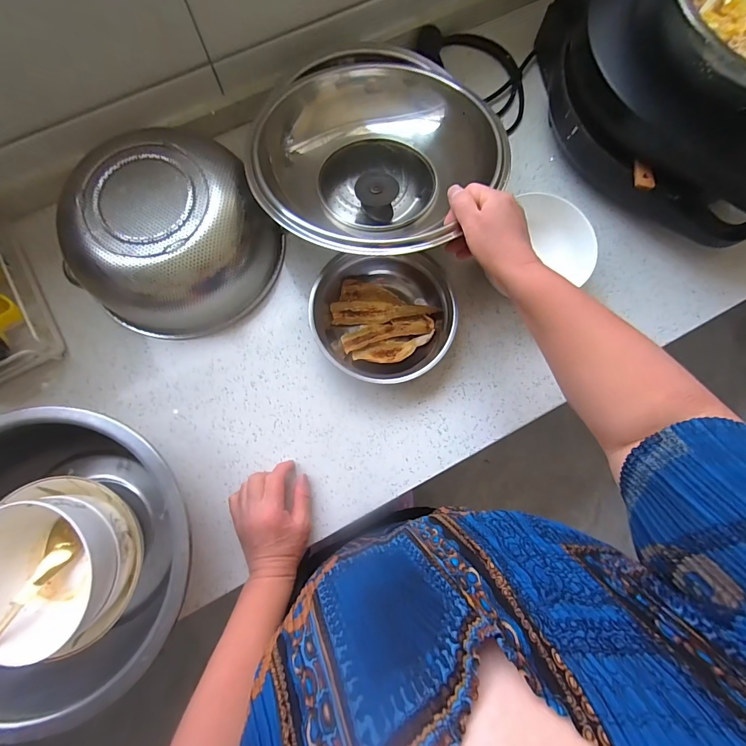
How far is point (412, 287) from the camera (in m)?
0.457
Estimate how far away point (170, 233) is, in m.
0.421
